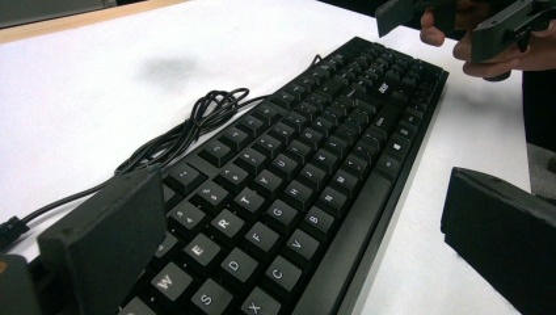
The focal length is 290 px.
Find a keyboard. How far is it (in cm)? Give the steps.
Location: (282, 193)
Edges: (189, 153), (384, 233)
Apparent size = √((384 − 189)² + (233 − 153)²) = 211 px
Real size ≈ 12.8 cm
Depth = focal length × real size / apparent size = 290 × 12.8 / 211 = 17.6 cm
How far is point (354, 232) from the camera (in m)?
0.156
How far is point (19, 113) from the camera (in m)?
0.221
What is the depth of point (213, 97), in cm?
24.9
